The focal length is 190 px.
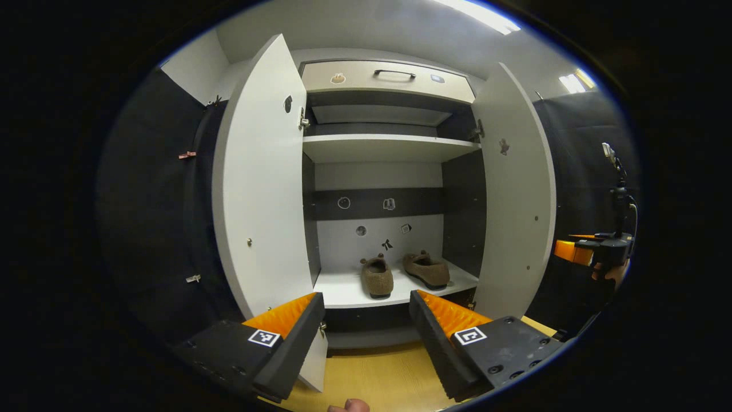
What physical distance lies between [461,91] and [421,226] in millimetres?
579

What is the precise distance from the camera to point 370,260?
0.56 meters

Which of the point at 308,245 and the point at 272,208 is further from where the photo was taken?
the point at 308,245

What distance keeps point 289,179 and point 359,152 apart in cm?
28.6

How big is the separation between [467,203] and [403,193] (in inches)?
9.67

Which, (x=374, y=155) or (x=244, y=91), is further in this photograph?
(x=374, y=155)

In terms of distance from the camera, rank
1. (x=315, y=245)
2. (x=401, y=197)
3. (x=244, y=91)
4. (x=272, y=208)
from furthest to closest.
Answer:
(x=401, y=197) → (x=315, y=245) → (x=272, y=208) → (x=244, y=91)

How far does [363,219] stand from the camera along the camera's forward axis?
667 millimetres

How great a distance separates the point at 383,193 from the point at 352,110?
356 millimetres

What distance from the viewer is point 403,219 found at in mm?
684

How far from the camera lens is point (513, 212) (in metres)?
0.32

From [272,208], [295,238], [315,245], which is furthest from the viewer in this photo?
[315,245]

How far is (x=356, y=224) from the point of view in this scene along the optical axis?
0.66 meters

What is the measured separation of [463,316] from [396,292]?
16.01 inches

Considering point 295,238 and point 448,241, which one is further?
point 448,241

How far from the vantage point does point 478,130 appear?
0.40 m

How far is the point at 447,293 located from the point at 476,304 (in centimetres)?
12.7

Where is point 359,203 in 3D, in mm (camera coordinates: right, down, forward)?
(-23, -24, 663)

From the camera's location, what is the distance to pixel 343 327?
0.51m

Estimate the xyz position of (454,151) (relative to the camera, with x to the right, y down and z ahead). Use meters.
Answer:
(0.279, -0.208, 0.505)

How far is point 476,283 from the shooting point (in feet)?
1.41

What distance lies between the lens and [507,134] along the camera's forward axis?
0.30m

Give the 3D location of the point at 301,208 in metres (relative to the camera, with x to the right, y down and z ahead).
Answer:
(-0.137, -0.004, 0.370)
